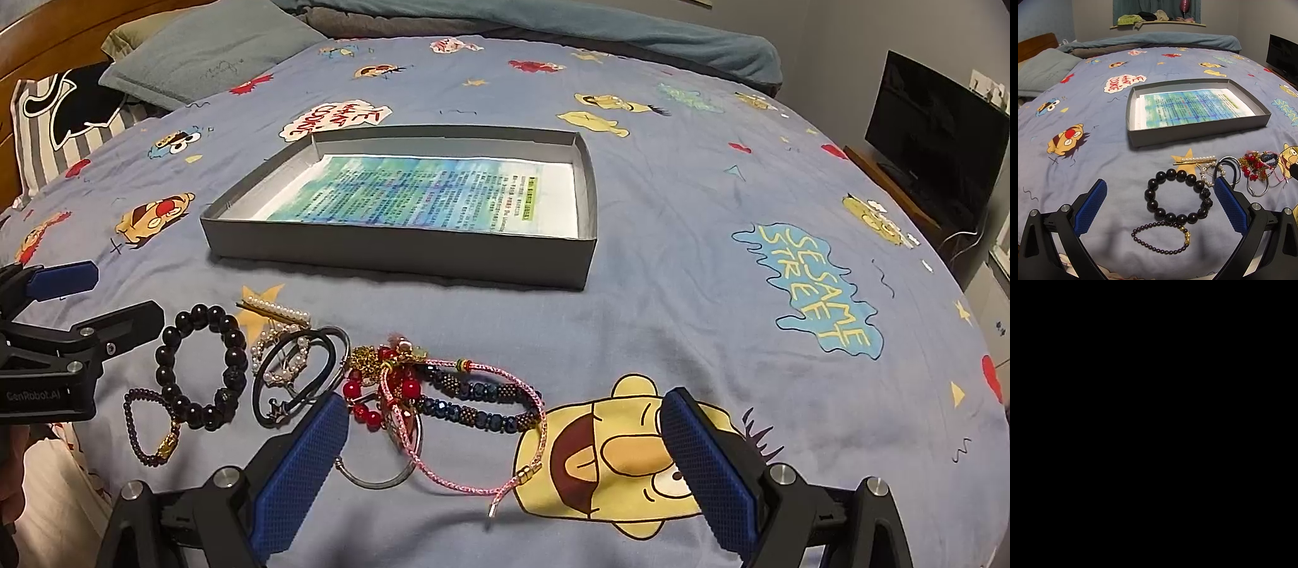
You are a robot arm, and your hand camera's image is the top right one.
Input: From where the camera sits, does pixel column 1135, row 74 lie nearer than the pearl hair clip located at column 1195, row 160? Answer in JSON.
Output: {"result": false}
Input: Please estimate how far the pearl hair clip located at column 1195, row 160 lies from pixel column 1182, row 183. (in cm) A rough figure will do. Answer in JSON.
Output: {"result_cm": 4}
Input: Estimate how far from the lens pixel column 1202, row 107 is. (in cm) A rough figure will do. Answer in JSON.
Output: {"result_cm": 29}
